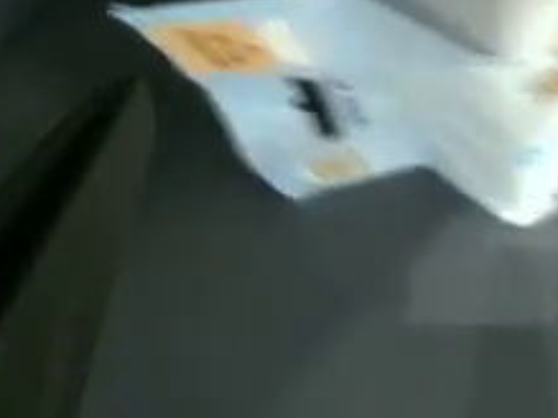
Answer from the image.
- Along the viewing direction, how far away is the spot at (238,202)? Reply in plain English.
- The estimated depth of the spot at (238,202) from the camera is 26.4 centimetres.
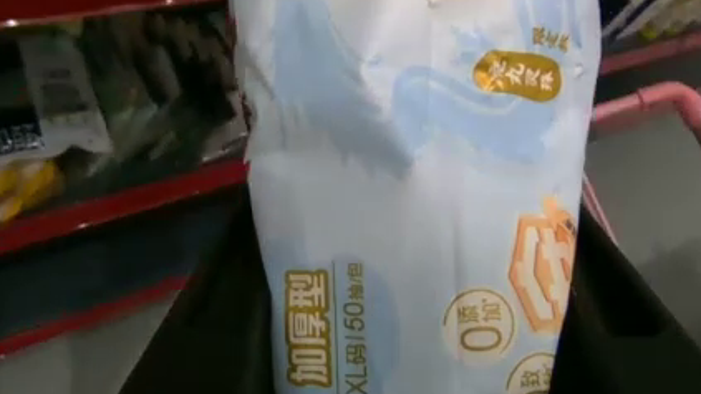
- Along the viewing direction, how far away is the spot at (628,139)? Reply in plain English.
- The estimated depth of the spot at (628,139) from the camera is 175.2 centimetres.
